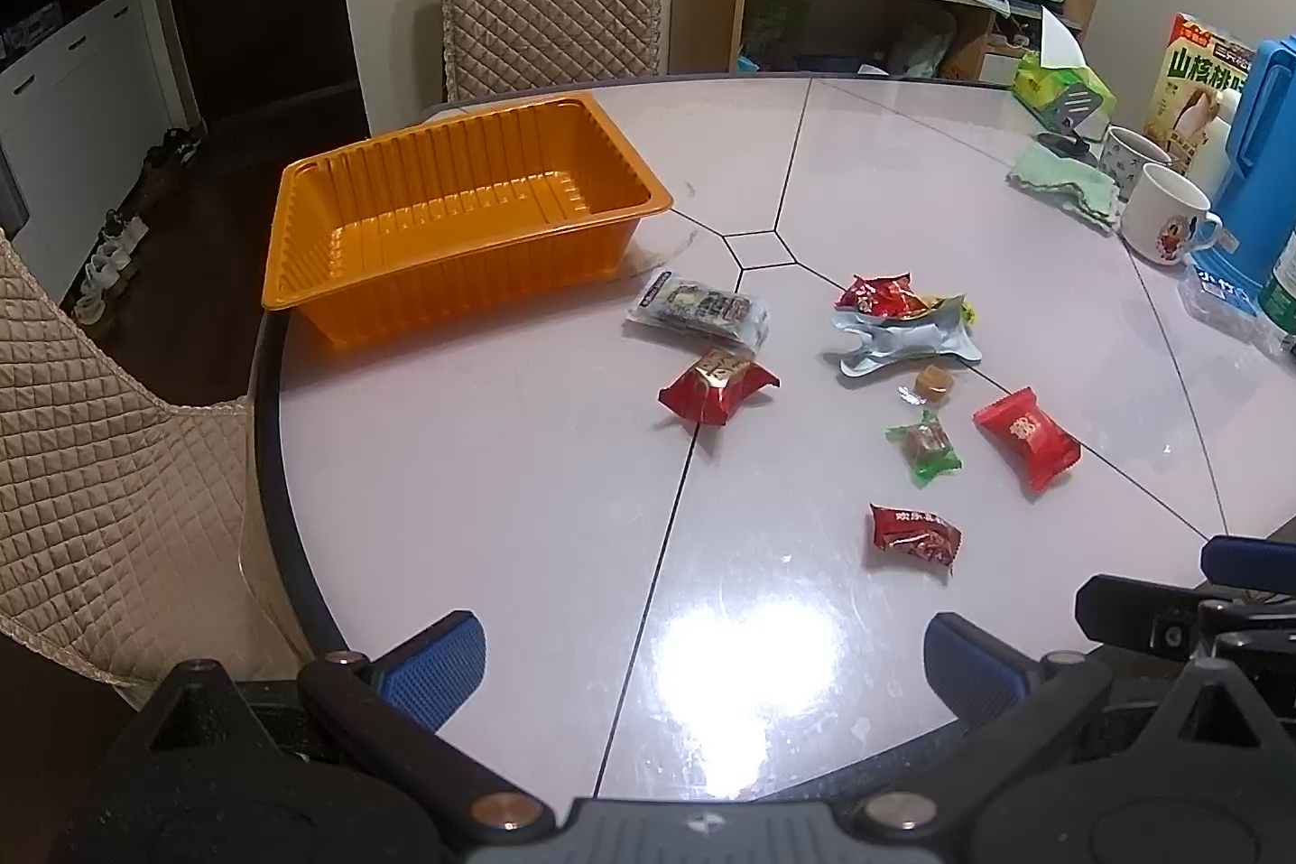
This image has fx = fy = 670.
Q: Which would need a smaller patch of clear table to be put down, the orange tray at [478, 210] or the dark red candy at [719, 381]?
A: the dark red candy
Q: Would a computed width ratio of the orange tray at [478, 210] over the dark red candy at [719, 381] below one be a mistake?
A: yes
